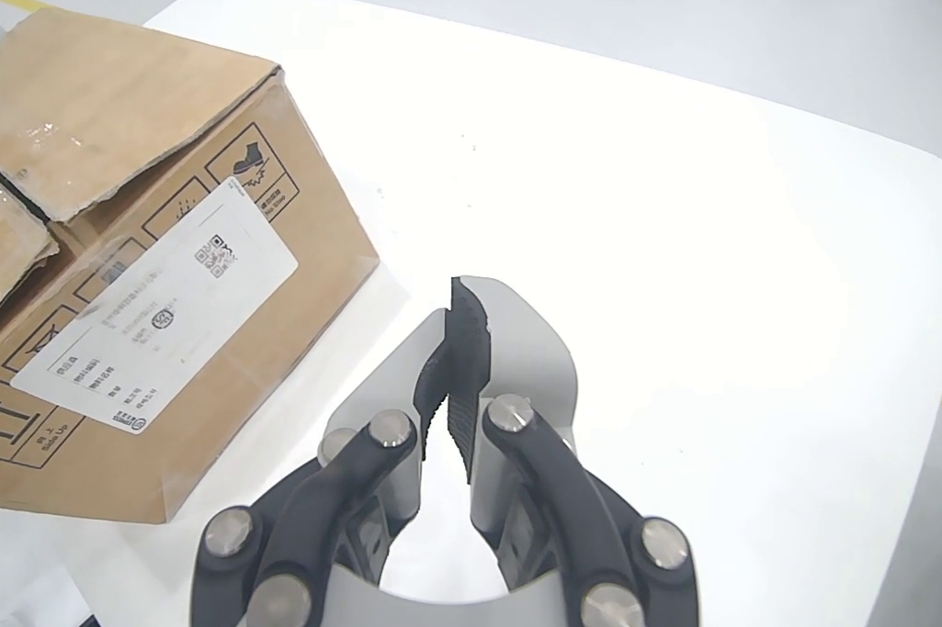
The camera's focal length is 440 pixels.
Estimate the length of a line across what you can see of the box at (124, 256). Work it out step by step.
Real span ≈ 28.7 cm
Edges: (97, 517), (148, 30)
Apparent span = √((148 − 97)² + (517 − 30)²) = 490 px
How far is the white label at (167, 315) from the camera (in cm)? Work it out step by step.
Real span ≈ 13.2 cm
Edges: (72, 409), (265, 220)
Apparent span = √((265 − 72)² + (409 − 220)²) = 270 px
Distance = focal length × real span ÷ apparent span = 440 × 13.2 ÷ 270 = 21.5 cm
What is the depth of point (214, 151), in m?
0.211
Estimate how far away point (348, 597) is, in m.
0.061
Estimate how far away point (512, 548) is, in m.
0.088
